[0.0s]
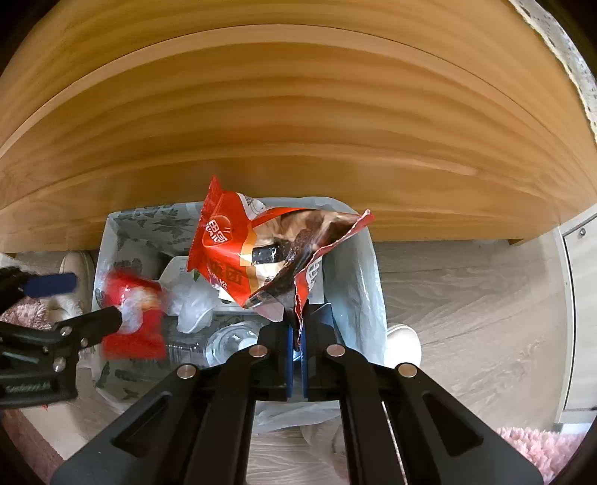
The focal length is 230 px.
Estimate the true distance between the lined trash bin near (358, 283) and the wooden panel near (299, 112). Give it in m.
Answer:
0.142
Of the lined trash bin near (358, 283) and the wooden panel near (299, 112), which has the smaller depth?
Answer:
wooden panel
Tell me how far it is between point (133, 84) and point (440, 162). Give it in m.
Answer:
0.201
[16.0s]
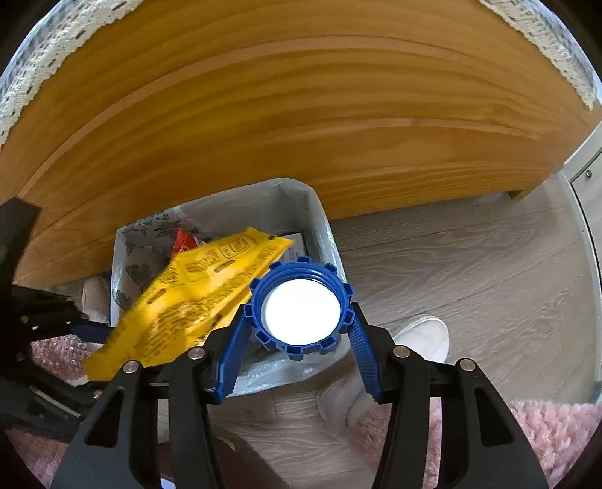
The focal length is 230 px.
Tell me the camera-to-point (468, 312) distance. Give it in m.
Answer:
0.342
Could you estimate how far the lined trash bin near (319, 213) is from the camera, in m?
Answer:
0.205
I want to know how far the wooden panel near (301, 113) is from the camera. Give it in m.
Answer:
0.148
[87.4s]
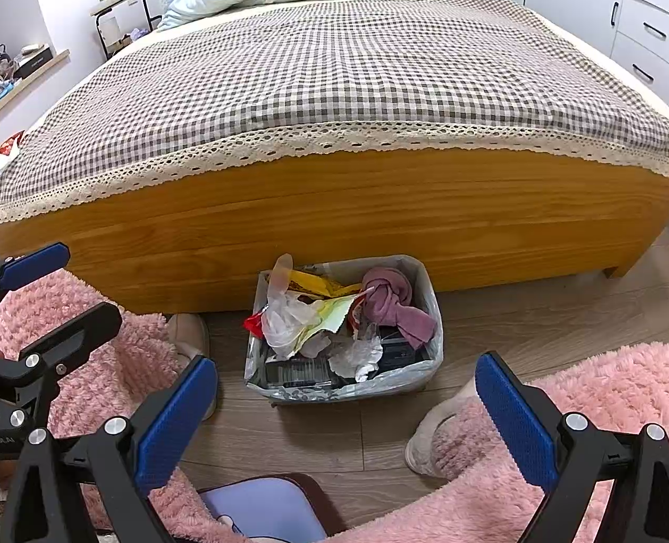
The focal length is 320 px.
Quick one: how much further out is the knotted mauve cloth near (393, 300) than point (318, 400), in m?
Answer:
0.064
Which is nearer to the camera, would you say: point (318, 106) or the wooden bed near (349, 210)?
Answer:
point (318, 106)
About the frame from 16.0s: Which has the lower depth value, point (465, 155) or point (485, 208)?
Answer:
point (465, 155)
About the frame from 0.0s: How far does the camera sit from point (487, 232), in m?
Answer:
0.308
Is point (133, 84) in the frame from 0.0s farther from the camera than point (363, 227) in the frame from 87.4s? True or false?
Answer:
False.
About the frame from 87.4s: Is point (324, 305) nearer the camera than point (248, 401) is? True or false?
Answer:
True.
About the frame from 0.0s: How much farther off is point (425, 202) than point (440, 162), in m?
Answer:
0.061
